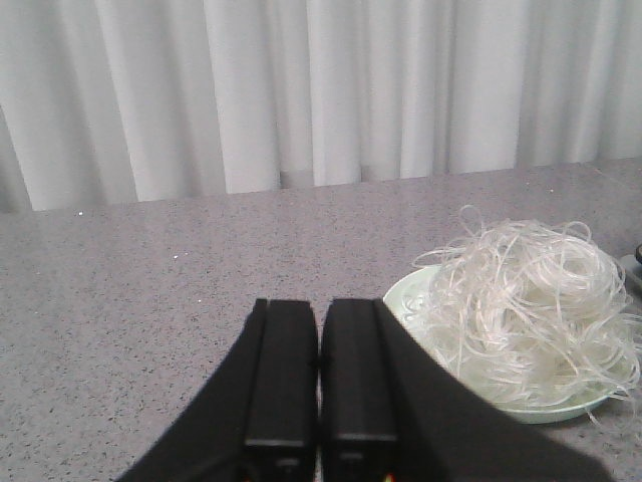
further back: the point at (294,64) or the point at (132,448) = The point at (294,64).
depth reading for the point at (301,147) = 75.0 cm.
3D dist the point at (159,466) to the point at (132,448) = 31.1 cm.
